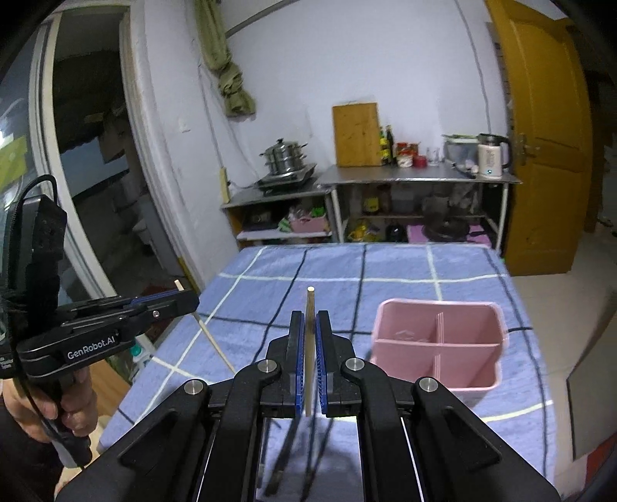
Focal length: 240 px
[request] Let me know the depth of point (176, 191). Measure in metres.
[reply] 1.172 metres.
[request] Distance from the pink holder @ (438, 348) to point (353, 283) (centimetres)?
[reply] 30.7 centimetres.
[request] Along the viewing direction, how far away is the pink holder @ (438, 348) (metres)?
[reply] 0.213 metres.
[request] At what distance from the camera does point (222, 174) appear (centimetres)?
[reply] 139.8 centimetres.
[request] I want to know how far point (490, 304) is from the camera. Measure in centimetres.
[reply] 21.2 centimetres.
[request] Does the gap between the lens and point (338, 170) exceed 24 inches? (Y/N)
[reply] Y.
